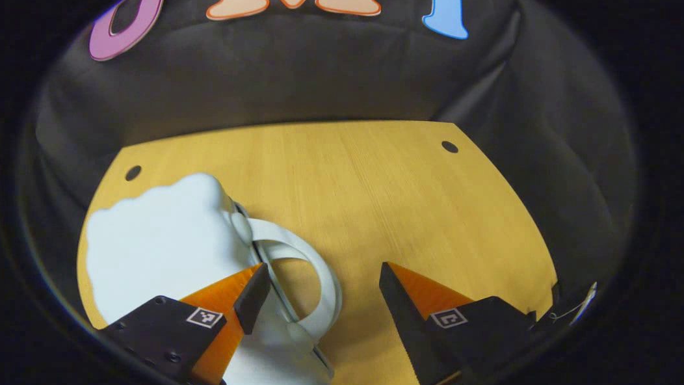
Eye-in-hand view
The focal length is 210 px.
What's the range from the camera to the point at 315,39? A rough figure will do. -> 29cm
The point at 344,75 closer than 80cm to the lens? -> Yes
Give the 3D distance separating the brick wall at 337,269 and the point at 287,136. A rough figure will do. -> I'd need a view that shows the brick wall, and this one doesn't.
